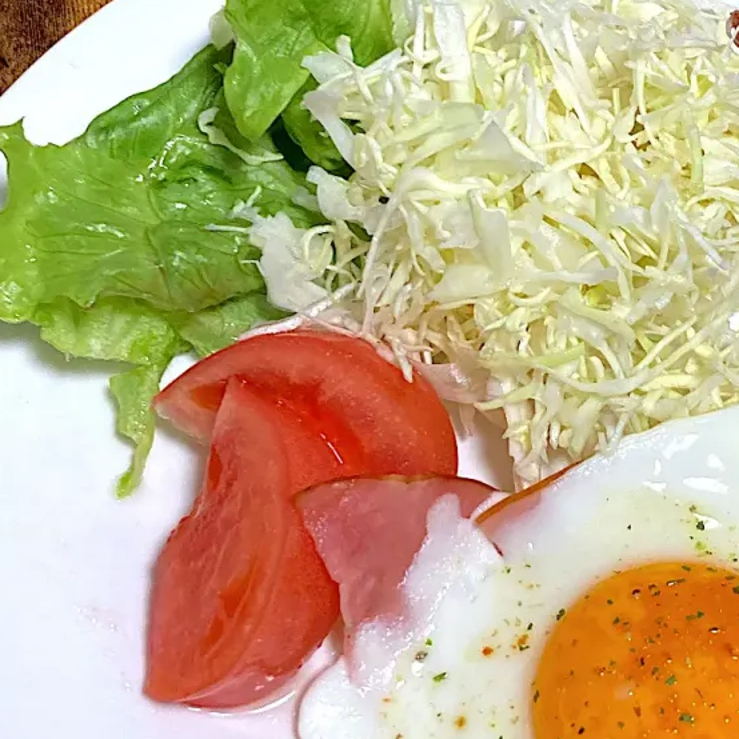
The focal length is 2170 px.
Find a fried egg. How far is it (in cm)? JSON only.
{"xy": [710, 624], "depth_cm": 34.7}
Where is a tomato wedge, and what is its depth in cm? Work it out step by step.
Pixel: (243, 560)
Edges: (212, 703), (275, 399)
Apparent span = sqrt((275 - 212)^2 + (703 - 399)^2) = 310 px
Actual span ≈ 4.9 cm
Distance = focal length * actual span / apparent span = 2170 * 4.9 / 310 = 34.3 cm
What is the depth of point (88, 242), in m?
0.37
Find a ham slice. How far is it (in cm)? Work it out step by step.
Pixel: (376, 532)
Edges: (331, 572), (479, 480)
Apparent span = sqrt((479 - 331)^2 + (572 - 480)^2) = 174 px
Actual span ≈ 2.8 cm
Distance = focal length * actual span / apparent span = 2170 * 2.8 / 174 = 34.9 cm
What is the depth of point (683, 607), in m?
0.35
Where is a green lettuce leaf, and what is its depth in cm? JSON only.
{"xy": [182, 179], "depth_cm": 39.3}
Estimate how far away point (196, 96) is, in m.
0.40
